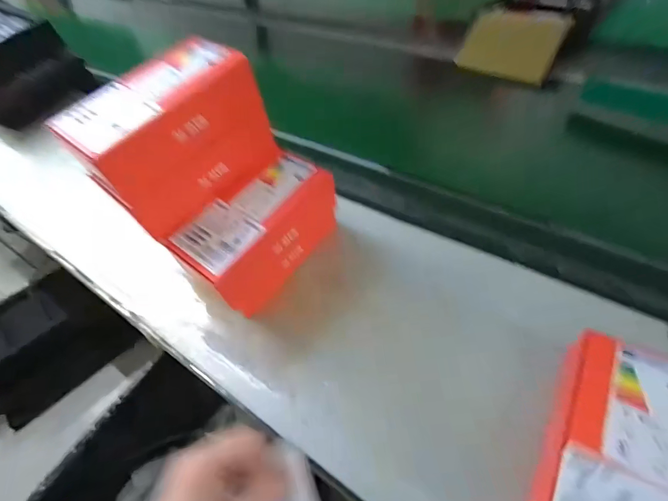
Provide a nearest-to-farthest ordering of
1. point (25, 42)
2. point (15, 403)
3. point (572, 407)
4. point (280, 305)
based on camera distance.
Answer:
point (572, 407) < point (280, 305) < point (25, 42) < point (15, 403)

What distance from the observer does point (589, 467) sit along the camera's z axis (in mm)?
193

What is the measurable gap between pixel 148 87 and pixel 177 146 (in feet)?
0.205

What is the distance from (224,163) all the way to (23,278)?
5.799 ft

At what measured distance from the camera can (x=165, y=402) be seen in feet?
2.001

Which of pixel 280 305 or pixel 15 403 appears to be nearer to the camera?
pixel 280 305

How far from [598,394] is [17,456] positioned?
1502 mm

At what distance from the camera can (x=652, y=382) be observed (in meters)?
0.286

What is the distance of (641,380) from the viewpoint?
0.290 metres

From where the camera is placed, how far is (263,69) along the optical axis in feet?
5.831

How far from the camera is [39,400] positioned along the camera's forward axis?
1.134 metres

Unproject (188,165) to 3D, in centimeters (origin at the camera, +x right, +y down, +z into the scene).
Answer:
(-15.1, -8.8, 37.3)

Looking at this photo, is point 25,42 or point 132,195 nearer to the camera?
point 132,195

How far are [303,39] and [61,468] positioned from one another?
1.744m

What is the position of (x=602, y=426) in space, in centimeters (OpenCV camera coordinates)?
(20.7, 13.6, 27.6)

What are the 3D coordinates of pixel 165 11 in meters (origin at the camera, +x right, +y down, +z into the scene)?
(-0.940, -1.338, 2.003)

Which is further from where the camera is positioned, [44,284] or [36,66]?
[44,284]

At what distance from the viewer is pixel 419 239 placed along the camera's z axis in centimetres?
48.5

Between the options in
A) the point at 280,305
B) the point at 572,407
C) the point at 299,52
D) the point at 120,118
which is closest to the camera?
the point at 572,407

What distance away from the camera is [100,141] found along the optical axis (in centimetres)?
31.2

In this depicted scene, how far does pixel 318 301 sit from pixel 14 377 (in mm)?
1218

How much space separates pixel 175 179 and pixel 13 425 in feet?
4.099

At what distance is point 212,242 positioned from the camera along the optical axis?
1.220ft
